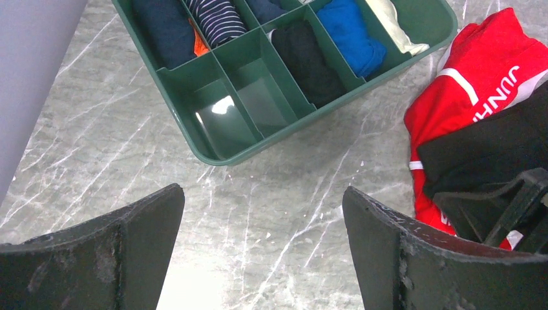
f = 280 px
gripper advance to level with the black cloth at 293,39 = 8.2 in
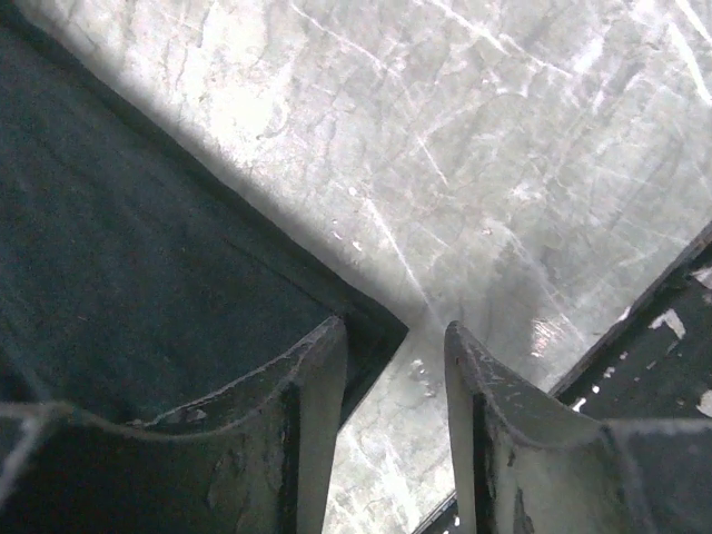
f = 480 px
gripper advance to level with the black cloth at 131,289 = 0.8 in
